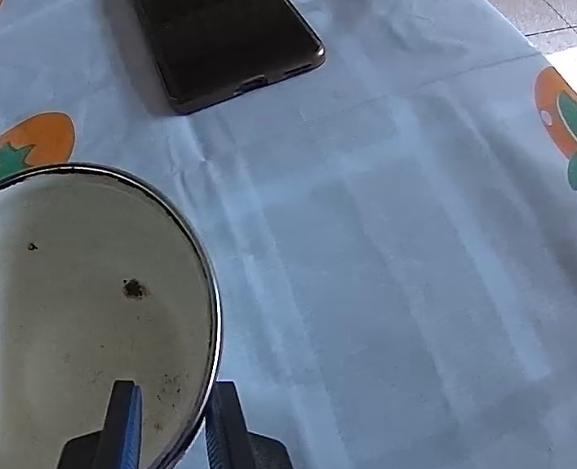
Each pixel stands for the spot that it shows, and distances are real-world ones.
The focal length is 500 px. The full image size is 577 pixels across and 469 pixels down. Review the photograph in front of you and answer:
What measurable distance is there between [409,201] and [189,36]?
13.5 cm

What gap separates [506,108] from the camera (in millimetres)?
197

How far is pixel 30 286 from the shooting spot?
153 mm

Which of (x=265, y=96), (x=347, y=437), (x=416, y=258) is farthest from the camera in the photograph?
(x=265, y=96)

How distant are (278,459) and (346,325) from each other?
7.1 cm

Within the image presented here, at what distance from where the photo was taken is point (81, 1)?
10.96 inches

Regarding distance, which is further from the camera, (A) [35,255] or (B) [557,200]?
(B) [557,200]

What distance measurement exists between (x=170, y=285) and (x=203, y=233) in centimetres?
4.0

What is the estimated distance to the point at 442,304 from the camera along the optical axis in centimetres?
16.1

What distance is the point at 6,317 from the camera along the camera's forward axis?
0.488ft

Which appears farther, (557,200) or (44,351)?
(557,200)

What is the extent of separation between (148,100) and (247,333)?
0.403 feet

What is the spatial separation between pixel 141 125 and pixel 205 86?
0.110 feet

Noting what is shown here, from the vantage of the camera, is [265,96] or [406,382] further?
[265,96]

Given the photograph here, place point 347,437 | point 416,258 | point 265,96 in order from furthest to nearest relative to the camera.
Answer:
point 265,96 → point 416,258 → point 347,437

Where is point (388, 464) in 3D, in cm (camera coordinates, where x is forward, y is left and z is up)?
(13.8, -3.3, -6.7)

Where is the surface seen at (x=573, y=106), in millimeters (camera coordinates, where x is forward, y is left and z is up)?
(195, -132, 58)

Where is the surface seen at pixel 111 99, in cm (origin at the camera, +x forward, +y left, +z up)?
(22.6, 8.3, 6.7)

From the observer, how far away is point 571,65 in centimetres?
132.9

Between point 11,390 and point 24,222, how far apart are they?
58mm

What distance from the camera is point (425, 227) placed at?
0.175 meters

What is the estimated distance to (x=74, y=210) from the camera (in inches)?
5.84

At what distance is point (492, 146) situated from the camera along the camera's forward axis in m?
0.189
